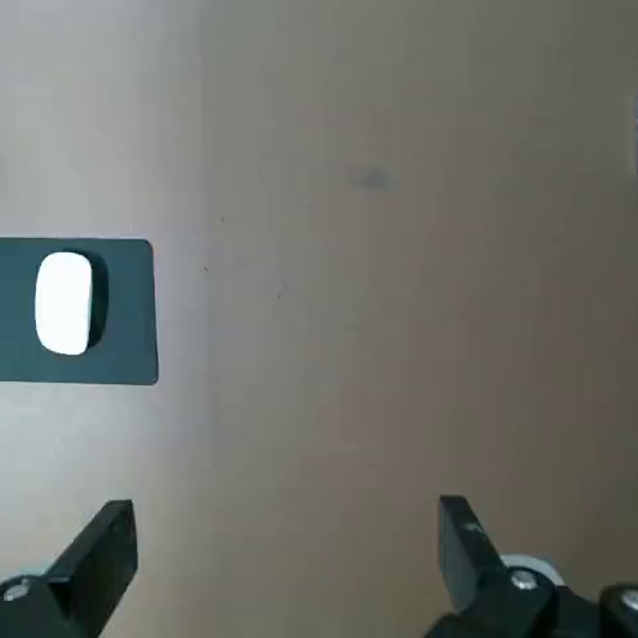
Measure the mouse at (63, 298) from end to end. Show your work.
Physical span ≈ 11.3 cm
Edges: (60, 353), (67, 251)
Span in pixels = √((67 - 60)² + (353 - 251)²) = 102 px
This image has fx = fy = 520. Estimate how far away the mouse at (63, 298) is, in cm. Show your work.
Depth = focal length × physical span / span in pixels = 520 × 11.3 / 102 = 57.6 cm
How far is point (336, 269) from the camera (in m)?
0.552
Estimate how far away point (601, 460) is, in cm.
56.8
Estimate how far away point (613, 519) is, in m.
0.578
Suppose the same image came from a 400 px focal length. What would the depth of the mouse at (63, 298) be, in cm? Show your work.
Depth = focal length × physical span / span in pixels = 400 × 11.3 / 102 = 44.3 cm
